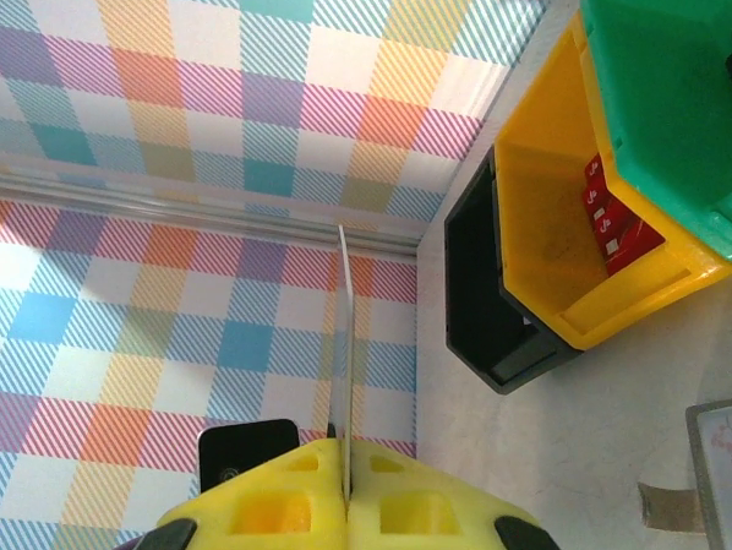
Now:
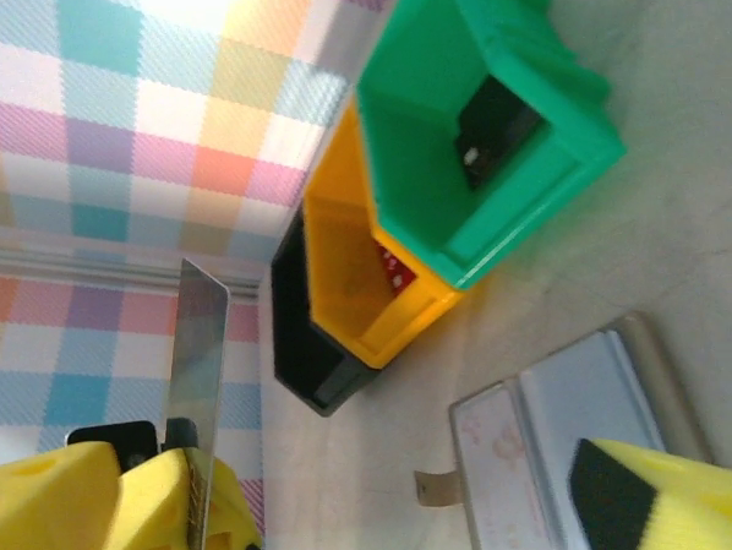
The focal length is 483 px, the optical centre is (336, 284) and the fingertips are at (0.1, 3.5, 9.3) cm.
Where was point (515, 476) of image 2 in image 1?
out of view
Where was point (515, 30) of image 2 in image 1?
out of view
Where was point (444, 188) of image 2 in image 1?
[711, 125]
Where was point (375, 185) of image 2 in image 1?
[613, 124]
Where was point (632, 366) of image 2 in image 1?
out of view
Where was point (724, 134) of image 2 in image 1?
out of view
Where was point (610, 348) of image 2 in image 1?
out of view
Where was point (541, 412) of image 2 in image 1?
out of view
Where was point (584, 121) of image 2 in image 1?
out of view
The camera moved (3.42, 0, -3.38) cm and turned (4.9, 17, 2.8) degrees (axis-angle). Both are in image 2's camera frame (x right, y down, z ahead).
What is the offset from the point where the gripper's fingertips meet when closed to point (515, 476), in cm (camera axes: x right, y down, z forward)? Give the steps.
In image 1: out of view, so can't triangulate
Depth ≈ 26.4 cm
Right of the camera ≈ 9.9 cm
Down from the camera ≈ 10.6 cm
From the fingertips = (right, down, depth) - fingertips = (9.9, 10.6, 26.4) - (0.1, 3.5, 9.3) = (9.8, 7.1, 17.1) cm
Is that point where the fingertips would close? no
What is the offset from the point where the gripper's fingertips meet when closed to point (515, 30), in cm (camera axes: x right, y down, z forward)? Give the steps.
In image 1: out of view, so can't triangulate
Depth ≈ 22.8 cm
Right of the camera ≈ 8.6 cm
Down from the camera ≈ -12.2 cm
From the fingertips = (right, down, depth) - fingertips = (8.6, -12.2, 22.8) - (0.1, 3.5, 9.3) = (8.5, -15.7, 13.5) cm
Is that point where the fingertips would close? no
